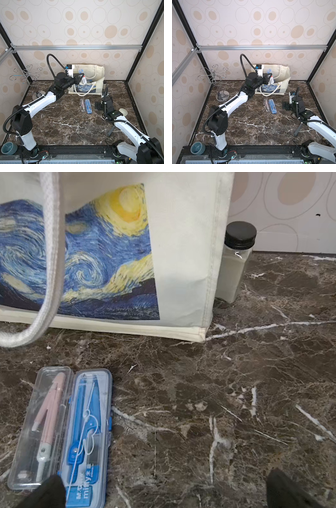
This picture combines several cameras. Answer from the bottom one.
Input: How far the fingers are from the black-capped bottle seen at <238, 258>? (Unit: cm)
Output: 29.1
